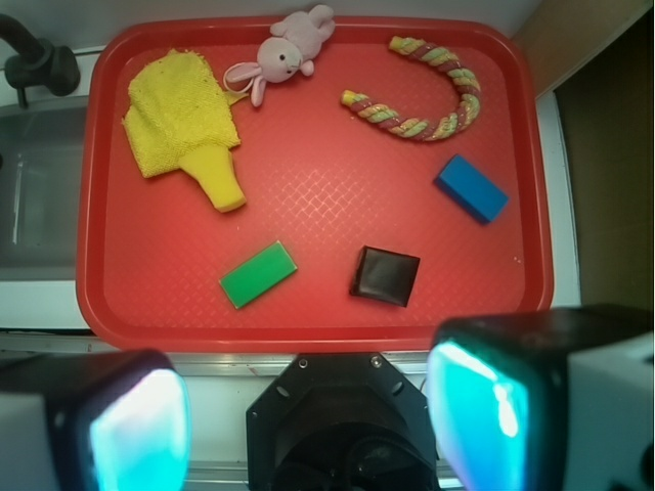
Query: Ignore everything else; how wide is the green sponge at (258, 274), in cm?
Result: Roughly 2.9 cm.
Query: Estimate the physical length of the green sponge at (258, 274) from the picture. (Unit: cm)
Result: Roughly 6.0 cm.
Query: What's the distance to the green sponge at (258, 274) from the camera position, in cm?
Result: Roughly 27.9 cm.
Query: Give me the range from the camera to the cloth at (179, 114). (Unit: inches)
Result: Roughly 11.0 in.
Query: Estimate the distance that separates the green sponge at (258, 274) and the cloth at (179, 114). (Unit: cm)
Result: Roughly 15.1 cm.
